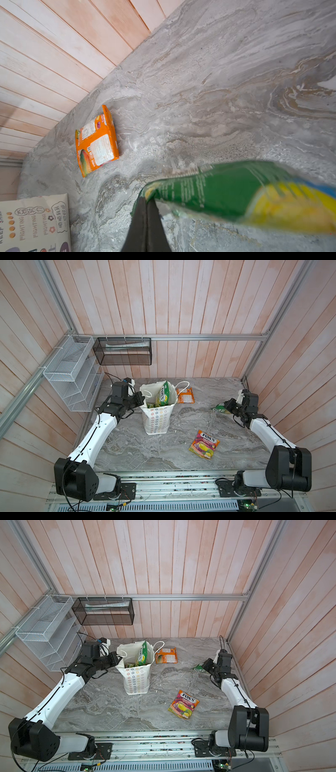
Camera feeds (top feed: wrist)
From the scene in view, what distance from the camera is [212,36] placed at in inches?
11.42

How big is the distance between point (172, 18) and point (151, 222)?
0.414 m

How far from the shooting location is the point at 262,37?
24.6cm

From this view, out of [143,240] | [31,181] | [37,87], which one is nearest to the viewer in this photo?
[143,240]

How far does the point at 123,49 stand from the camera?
1.286ft

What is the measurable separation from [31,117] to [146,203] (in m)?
0.665

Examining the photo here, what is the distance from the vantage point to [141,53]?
38.3 centimetres

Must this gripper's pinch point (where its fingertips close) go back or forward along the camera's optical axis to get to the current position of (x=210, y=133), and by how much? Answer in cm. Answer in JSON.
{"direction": "forward", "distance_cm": 14.6}

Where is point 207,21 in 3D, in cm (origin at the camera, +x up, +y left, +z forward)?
(20.2, -7.9, 30.5)

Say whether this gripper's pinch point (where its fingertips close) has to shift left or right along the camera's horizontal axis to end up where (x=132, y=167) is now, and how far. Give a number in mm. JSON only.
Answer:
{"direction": "left", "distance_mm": 67}

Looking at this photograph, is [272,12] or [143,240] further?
[272,12]

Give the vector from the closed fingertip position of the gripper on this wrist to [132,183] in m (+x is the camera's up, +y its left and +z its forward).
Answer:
(-0.063, 0.064, 0.195)

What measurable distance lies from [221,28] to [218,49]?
42 millimetres

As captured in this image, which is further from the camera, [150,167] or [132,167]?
[132,167]

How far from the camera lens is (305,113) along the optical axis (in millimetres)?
200

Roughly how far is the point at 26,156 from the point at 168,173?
84.6cm

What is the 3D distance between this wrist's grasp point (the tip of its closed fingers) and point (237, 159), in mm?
164

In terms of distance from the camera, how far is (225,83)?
0.253 metres

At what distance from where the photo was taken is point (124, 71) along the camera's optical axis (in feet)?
1.314

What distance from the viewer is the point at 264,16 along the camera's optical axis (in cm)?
25.3

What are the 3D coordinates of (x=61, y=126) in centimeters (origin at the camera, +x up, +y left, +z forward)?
(-0.3, 44.2, 52.2)

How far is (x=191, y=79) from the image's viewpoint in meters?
0.286

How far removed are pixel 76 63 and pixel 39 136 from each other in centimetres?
45.2

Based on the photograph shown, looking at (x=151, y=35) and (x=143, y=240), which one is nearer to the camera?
(x=143, y=240)

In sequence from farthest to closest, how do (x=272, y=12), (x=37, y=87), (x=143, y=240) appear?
1. (x=37, y=87)
2. (x=272, y=12)
3. (x=143, y=240)

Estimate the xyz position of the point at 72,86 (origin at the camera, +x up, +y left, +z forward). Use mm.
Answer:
(125, 326, 436)

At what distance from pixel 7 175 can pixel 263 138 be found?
1012 mm
